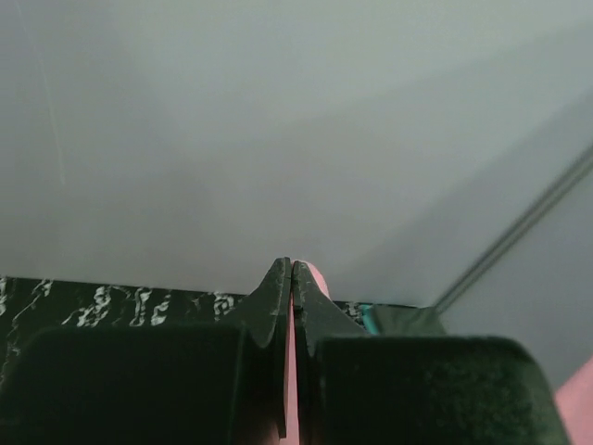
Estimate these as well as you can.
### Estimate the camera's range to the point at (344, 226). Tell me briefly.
In this image, the depth of the point at (344, 226) is roughly 753 millimetres.

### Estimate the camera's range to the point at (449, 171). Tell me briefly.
In this image, the depth of the point at (449, 171) is roughly 716 millimetres.

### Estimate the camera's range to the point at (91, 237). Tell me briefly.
In this image, the depth of the point at (91, 237) is roughly 624 millimetres.

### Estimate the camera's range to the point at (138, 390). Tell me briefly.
In this image, the depth of the point at (138, 390) is roughly 31 millimetres.

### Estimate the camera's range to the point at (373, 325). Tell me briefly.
In this image, the depth of the point at (373, 325) is roughly 899 millimetres.

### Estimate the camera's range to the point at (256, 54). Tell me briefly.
In this image, the depth of the point at (256, 54) is roughly 477 millimetres.

